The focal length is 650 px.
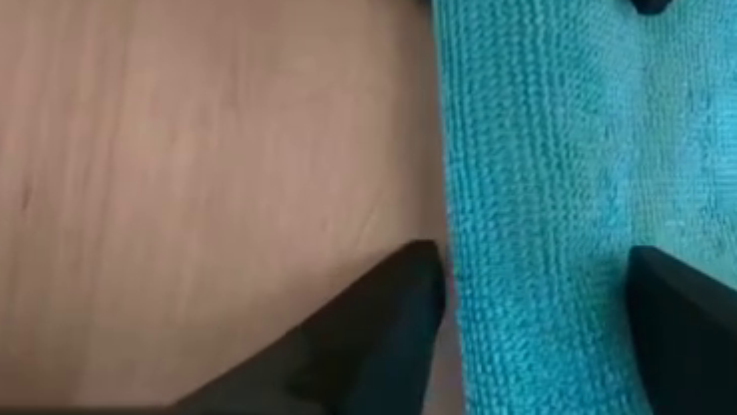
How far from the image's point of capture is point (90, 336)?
0.097 meters

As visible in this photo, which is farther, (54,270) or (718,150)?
(718,150)

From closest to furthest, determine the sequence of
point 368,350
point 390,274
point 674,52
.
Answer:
1. point 368,350
2. point 390,274
3. point 674,52

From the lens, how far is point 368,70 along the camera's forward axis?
0.365 ft

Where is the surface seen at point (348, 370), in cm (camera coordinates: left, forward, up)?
(0.2, 6.8, -1.6)

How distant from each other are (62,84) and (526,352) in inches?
3.00

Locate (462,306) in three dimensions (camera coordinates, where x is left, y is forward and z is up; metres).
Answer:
(-0.015, 0.100, -0.015)

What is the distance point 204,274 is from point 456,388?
0.044 m

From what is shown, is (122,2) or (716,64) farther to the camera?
(716,64)

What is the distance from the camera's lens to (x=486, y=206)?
9.9 centimetres

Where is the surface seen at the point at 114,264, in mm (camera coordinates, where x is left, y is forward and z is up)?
(35, 98, -8)

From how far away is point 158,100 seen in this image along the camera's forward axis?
101mm

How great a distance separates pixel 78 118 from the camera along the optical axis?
97 millimetres

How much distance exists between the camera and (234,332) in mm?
103

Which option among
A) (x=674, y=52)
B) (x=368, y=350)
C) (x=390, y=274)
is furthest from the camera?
(x=674, y=52)

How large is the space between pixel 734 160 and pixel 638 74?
0.104ft

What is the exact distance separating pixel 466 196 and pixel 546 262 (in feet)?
0.052

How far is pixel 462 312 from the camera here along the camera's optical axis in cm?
10.0

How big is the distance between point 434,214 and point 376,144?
0.63 inches

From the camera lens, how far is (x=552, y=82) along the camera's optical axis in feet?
0.318

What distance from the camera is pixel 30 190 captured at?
0.095 metres

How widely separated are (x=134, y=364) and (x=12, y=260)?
2.1 cm

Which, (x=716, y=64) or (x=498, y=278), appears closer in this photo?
(x=498, y=278)
